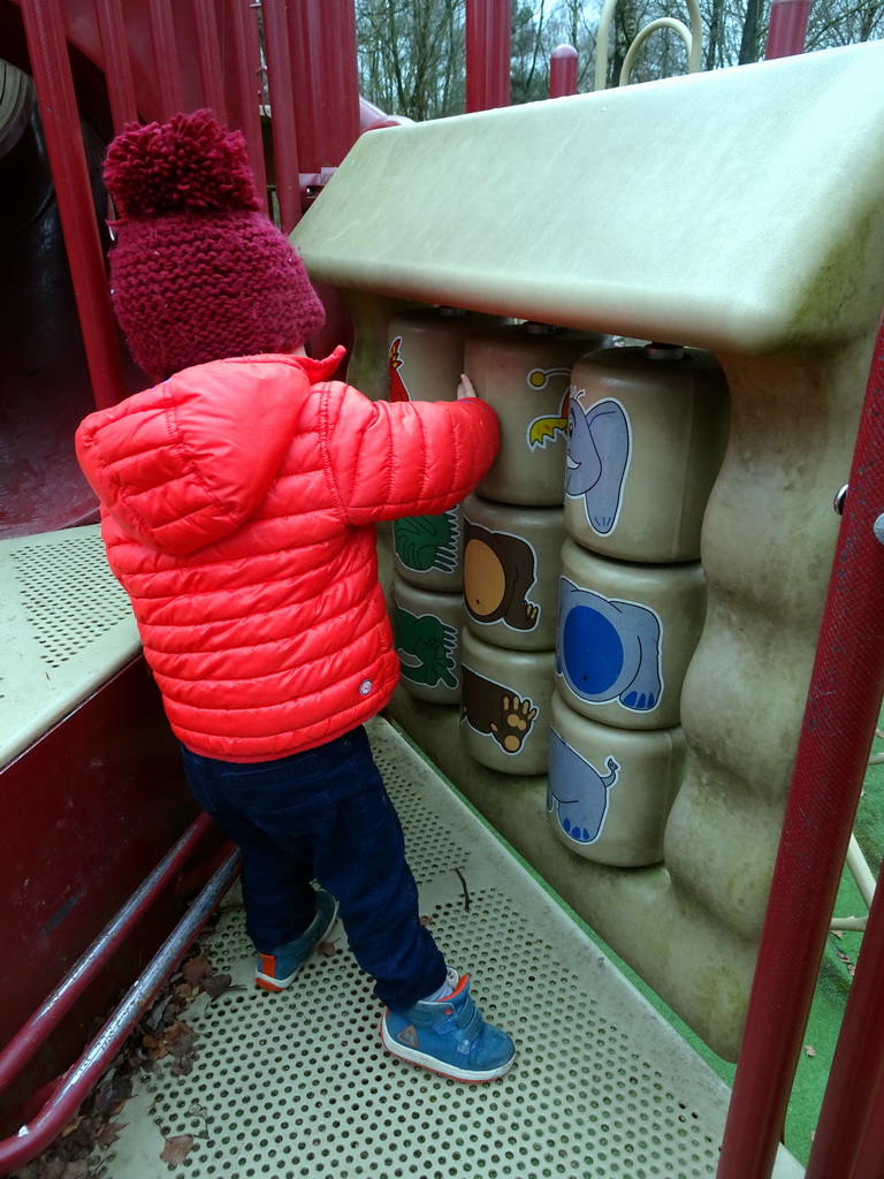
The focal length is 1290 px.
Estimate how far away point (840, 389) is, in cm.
105.4
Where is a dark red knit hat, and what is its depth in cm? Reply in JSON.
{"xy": [199, 250], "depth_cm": 117.2}
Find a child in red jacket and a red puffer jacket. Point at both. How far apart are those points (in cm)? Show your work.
Child in red jacket: pixel (275, 571), depth ≈ 121.8 cm
Red puffer jacket: pixel (267, 540), depth ≈ 120.6 cm
Offset in the image plane ≈ 2.9 cm
Depth offset = 121.8 - 120.6 = 1.2 cm
Straight-line distance = √(offset in the image plane² + depth offset²) = √(2.9² + 1.2²) = 3.1 cm
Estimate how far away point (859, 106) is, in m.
0.993
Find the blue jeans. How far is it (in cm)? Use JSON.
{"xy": [327, 849], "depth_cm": 133.0}
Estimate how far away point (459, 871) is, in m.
1.637
